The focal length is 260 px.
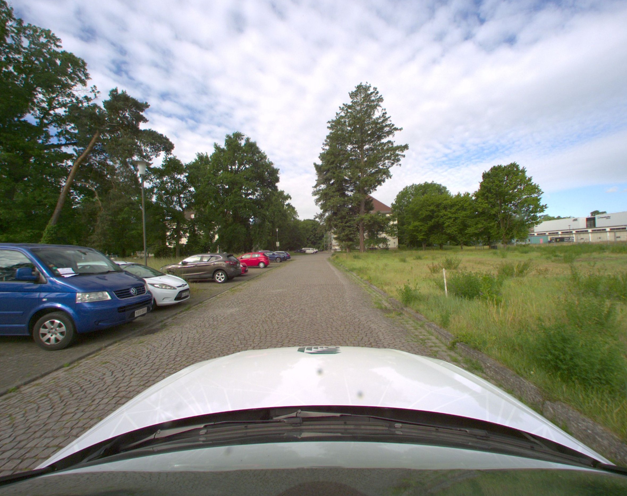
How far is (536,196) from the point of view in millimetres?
30735

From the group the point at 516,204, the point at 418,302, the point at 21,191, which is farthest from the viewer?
the point at 516,204

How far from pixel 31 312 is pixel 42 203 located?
104 feet

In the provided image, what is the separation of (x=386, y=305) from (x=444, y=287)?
5.70ft

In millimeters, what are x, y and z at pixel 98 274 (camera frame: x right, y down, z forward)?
(-4498, 543, 5431)

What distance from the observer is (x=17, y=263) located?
528cm

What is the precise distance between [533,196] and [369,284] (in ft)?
110

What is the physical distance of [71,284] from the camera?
4788mm

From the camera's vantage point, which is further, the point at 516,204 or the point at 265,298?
the point at 516,204

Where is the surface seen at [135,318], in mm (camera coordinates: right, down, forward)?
(-3755, 1468, 5468)

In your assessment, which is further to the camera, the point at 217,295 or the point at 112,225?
the point at 112,225

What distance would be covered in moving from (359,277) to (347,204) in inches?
1330

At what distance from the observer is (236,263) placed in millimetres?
14137

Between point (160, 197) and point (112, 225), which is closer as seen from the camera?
point (112, 225)

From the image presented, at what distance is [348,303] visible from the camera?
7428 mm

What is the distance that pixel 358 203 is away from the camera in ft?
157

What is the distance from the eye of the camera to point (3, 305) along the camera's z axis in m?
4.63

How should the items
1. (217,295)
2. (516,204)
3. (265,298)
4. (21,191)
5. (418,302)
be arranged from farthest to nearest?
(516,204) → (21,191) → (217,295) → (265,298) → (418,302)

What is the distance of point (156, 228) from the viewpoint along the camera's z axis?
39378 mm

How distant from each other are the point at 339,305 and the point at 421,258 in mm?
20688

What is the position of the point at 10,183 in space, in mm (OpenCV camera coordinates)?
(-29966, -6302, 25716)

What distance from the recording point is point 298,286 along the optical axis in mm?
10853

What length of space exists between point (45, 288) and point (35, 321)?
0.62 metres
